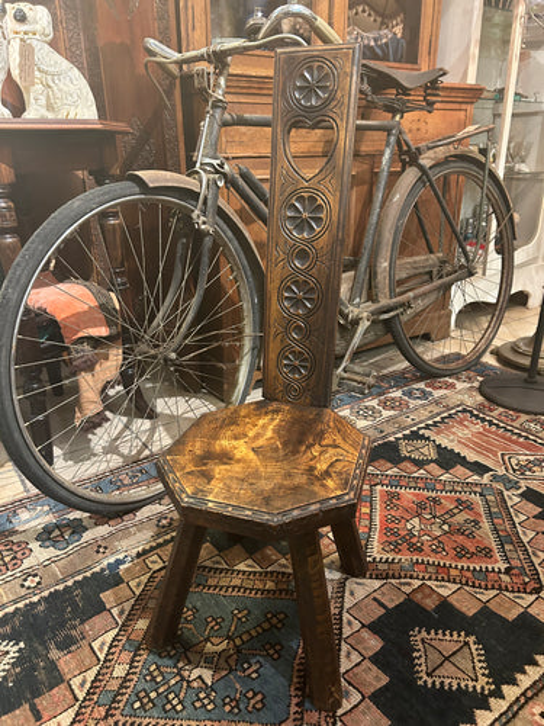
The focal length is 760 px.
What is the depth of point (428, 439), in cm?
181.7
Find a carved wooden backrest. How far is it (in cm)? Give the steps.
Location: (308, 219)
Endpoints: (293, 402), (319, 48)
Apparent size = √((319 − 293)² + (402 − 48)²) = 355 px
True size ≈ 59.3 cm
Depth = focal length × true size / apparent size = 760 × 59.3 / 355 = 127.0 cm
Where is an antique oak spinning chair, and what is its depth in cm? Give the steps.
Location: (292, 417)
Endpoints: (315, 702), (321, 51)
Apparent size = √((321 − 315)² + (702 − 51)²) = 651 px
True size ≈ 103.1 cm
Depth = focal length × true size / apparent size = 760 × 103.1 / 651 = 120.4 cm
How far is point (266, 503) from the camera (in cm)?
104.7
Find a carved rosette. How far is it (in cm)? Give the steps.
Location: (314, 84)
Endpoints: (299, 106), (328, 63)
Apparent size = √((328 − 299)² + (106 − 63)²) = 52 px
True size ≈ 8.4 cm
Depth = focal length × true size / apparent size = 760 × 8.4 / 52 = 122.8 cm
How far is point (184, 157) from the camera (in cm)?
188.6
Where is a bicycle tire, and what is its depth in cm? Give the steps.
Location: (438, 254)
Endpoints: (441, 373), (450, 156)
Apparent size = √((450 − 441)² + (373 − 156)²) = 217 px
True size ≈ 66.8 cm
Depth = focal length × true size / apparent size = 760 × 66.8 / 217 = 234.0 cm
